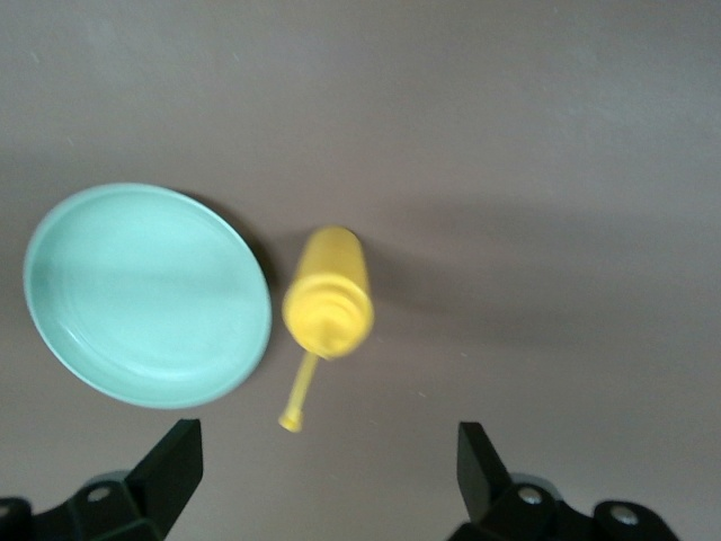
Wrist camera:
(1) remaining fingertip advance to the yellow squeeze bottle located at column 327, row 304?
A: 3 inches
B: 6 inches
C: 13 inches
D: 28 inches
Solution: A
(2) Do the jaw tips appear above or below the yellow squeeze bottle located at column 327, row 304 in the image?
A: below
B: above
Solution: A
